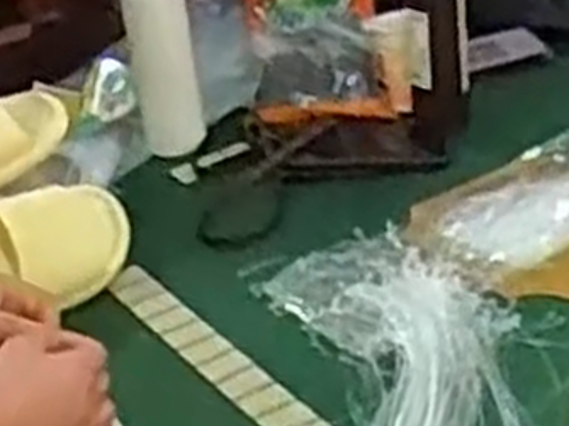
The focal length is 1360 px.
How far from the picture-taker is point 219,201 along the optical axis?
4.528 ft

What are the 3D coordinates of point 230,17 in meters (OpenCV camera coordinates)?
(-0.061, -0.219, 1.522)

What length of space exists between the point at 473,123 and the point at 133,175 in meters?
0.37

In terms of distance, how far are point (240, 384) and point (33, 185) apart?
1.080 ft

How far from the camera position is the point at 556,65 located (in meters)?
1.50

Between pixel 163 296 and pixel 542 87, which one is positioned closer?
pixel 163 296

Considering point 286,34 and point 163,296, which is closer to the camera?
point 163,296

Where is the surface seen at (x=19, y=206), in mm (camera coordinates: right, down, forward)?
(-238, -6, 1206)

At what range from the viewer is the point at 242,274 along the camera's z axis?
3.980 ft

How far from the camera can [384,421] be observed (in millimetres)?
973

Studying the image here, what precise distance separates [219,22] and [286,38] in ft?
0.27

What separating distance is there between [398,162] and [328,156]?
7.8cm

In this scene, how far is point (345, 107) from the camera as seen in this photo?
1475 millimetres

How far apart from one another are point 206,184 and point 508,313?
1.429 feet

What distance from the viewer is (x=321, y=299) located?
3.732 ft

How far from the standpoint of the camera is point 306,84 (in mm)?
1486

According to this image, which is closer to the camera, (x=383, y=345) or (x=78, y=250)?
(x=383, y=345)

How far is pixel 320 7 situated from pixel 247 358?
0.53 m

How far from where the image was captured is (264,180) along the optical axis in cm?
140.3

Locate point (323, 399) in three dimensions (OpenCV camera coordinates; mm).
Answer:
(29, 140, 1023)

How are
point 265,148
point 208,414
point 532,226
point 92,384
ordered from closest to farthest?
1. point 92,384
2. point 208,414
3. point 532,226
4. point 265,148

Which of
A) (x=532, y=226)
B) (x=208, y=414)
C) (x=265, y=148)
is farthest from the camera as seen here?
(x=265, y=148)

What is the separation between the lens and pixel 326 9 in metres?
1.49
